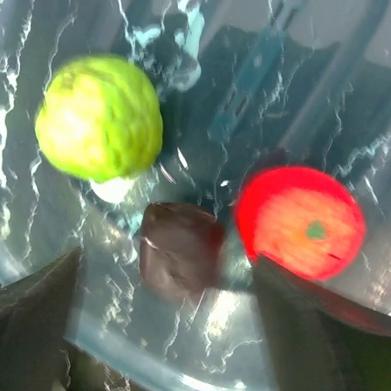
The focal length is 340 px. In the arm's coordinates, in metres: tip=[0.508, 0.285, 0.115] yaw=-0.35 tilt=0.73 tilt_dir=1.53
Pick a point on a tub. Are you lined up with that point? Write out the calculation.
Tub: pixel (173, 384)
Where the gripper would land if lowered vertically: (181, 237)
Gap right in the picture ≈ -0.024 m
Gap up in the picture ≈ -0.146 m
Picture right, in the arm's axes = (cos(yaw), sin(yaw)) = (cos(-0.35), sin(-0.35)) = (0.939, -0.343)
Picture up, in the arm's axes = (-sin(yaw), cos(yaw)) = (0.343, 0.939)
Move = gap right × picture right + gap up × picture up = -0.024 × (0.939, -0.343) + (-0.146) × (0.343, 0.939) = (-0.073, -0.129) m
Goal = tip + move = (0.508, 0.285) + (-0.073, -0.129) = (0.435, 0.156) m
Distance to move = √((-0.073)² + (-0.129)²) = 0.148 m
Lined up (within 0.02 m)? 0.148 ≥ 0.02, so no
